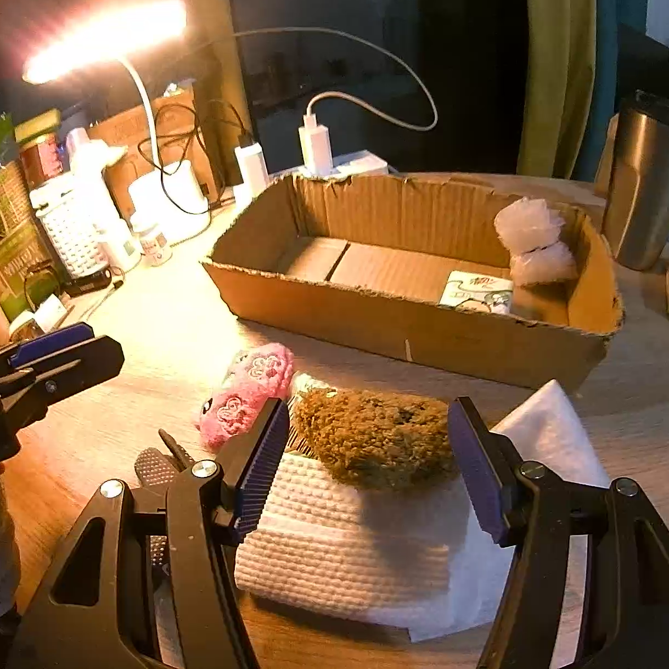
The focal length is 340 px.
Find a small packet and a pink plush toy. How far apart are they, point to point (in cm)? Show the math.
Small packet: at (477, 291), depth ≈ 21.4 cm
Pink plush toy: at (248, 392), depth ≈ 17.6 cm
Gap across the image ≈ 15.0 cm
Depth gap = 21.4 - 17.6 = 3.8 cm
Total distance = sqrt(gap across the image^2 + depth gap^2) = sqrt(15.0^2 + 3.8^2) = 15.5 cm
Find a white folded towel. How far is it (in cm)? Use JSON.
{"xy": [350, 549], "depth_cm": 11.5}
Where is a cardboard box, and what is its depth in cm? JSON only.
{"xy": [586, 351], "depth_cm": 14.4}
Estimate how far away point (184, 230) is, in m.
0.358
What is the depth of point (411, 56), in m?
0.618
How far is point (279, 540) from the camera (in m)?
0.123
